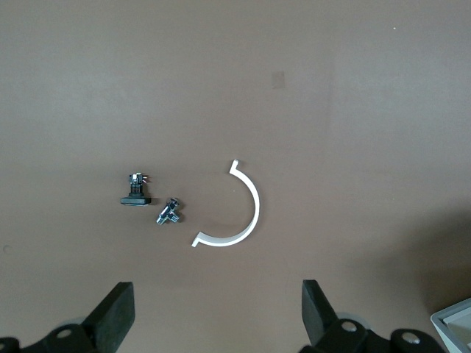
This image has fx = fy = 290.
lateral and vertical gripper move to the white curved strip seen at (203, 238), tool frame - left 0.06 m, down 0.09 m
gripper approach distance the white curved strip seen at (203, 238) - 0.40 m
